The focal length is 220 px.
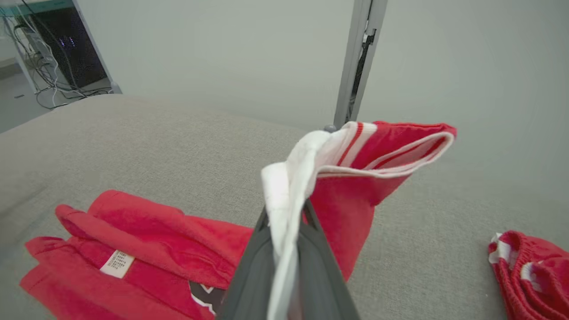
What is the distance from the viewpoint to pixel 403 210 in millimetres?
277

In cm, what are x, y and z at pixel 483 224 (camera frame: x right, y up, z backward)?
(25.3, -6.2, -26.8)

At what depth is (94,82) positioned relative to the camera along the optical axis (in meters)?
1.538

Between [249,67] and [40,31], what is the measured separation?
1655 millimetres

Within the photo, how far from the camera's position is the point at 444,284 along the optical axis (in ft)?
0.690

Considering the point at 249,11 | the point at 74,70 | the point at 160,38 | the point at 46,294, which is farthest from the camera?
the point at 74,70

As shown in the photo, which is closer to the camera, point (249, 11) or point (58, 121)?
point (58, 121)

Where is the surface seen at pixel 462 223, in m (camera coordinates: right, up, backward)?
(0.223, -0.060, -0.266)

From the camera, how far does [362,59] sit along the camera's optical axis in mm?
563

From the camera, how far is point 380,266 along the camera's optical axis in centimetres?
22.2

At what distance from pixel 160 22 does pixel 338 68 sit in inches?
23.14

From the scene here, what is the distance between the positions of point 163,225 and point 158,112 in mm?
350

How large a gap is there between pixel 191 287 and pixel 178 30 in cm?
78.6

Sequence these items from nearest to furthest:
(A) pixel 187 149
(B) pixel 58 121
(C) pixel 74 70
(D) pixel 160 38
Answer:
1. (A) pixel 187 149
2. (B) pixel 58 121
3. (D) pixel 160 38
4. (C) pixel 74 70

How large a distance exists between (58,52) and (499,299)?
230.2 cm

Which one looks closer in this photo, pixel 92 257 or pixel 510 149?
pixel 92 257

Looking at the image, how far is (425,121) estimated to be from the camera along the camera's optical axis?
0.583 metres

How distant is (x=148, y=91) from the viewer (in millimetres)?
908

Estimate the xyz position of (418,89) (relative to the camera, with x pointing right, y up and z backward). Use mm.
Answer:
(341, 216, -547)

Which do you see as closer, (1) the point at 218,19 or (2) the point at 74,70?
(1) the point at 218,19

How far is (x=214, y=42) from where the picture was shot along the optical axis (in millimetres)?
671

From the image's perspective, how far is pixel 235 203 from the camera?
276 mm

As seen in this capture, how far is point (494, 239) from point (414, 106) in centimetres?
43.5
